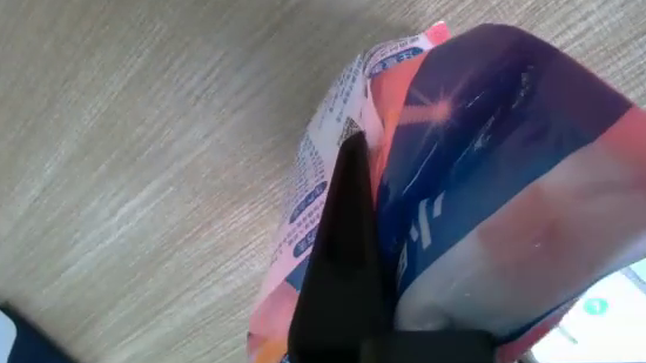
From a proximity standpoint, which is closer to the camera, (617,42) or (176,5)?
(617,42)

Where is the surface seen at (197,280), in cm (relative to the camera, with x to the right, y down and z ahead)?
(-8.2, 6.5, 25.8)

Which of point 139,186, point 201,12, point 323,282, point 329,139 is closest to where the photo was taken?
point 323,282

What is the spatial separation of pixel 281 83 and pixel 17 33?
0.503ft

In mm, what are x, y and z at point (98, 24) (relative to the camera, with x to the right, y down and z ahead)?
(-118, -83, 203)

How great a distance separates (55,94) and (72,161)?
0.041m

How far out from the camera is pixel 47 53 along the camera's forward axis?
0.712 ft

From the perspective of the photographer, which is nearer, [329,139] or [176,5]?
[329,139]

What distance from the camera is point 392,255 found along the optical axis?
0.274 ft

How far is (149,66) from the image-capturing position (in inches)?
8.11

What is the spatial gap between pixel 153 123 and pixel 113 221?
7.9 centimetres

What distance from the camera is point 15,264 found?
0.959 ft

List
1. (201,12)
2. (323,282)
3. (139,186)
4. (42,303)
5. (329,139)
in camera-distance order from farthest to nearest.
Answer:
(42,303)
(139,186)
(201,12)
(329,139)
(323,282)

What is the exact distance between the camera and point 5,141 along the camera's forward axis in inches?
9.78

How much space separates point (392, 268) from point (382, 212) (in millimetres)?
13

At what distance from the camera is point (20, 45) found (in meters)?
0.218

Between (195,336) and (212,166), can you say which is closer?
(212,166)

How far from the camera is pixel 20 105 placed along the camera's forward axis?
234 mm

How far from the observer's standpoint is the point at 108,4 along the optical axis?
19.8 centimetres

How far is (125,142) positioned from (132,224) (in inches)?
2.21

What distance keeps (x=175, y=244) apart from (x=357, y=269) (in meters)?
0.199

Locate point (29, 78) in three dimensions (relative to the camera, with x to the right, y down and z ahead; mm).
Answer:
(-169, -60, 226)

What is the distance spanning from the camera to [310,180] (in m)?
0.135
